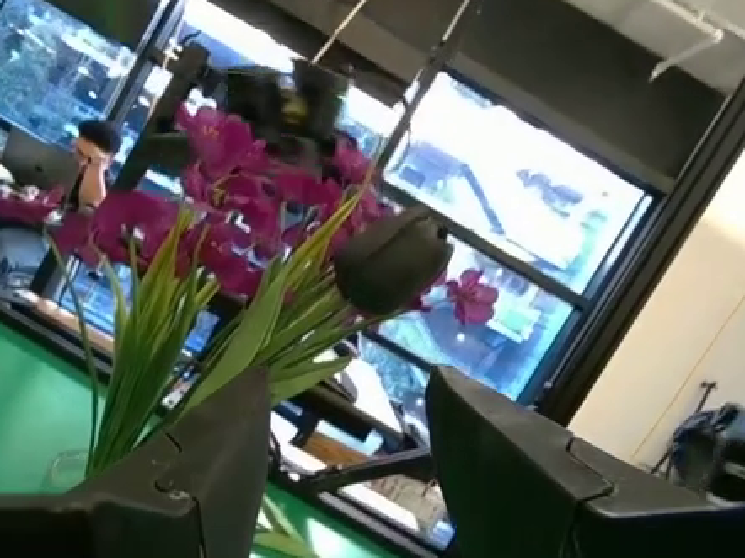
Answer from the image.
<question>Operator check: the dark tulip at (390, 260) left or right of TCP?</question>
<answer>Right.</answer>
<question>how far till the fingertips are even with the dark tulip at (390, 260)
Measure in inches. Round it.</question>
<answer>4 inches.</answer>
